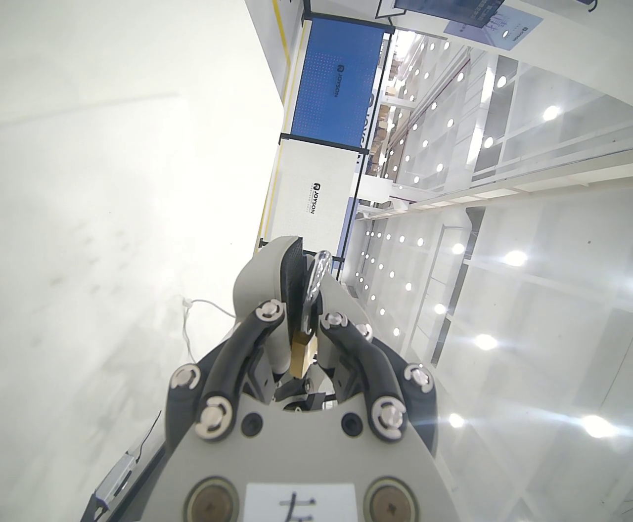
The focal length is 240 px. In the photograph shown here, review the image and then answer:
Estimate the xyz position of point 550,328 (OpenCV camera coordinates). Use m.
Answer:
(4.718, 1.329, 4.284)

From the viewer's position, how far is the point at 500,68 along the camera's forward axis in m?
5.743

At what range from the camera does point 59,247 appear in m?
0.146

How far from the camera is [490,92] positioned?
6.020 metres

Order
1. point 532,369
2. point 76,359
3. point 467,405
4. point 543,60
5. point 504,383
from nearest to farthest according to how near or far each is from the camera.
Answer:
point 76,359
point 543,60
point 532,369
point 504,383
point 467,405

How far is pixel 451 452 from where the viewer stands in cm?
594.7

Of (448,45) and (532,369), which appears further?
(448,45)

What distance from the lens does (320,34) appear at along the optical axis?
97.83 inches

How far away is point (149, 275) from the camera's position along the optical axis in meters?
0.247

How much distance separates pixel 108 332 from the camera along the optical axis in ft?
0.683

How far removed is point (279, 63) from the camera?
214.5cm

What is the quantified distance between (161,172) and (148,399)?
0.300 meters

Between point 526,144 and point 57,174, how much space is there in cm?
746.2

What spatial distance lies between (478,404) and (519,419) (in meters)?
1.033

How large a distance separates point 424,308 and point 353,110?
23.171 feet

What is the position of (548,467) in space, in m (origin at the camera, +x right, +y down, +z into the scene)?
(4.464, 3.840, 3.771)

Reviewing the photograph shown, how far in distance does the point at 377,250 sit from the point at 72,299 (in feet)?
33.444

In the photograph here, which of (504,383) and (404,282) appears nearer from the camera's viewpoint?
(504,383)

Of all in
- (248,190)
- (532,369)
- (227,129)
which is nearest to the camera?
(227,129)

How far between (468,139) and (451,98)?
1907mm

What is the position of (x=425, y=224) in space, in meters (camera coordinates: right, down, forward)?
(4.197, -1.306, 8.357)

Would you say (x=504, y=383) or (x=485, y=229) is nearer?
(x=504, y=383)

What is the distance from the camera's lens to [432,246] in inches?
311.34
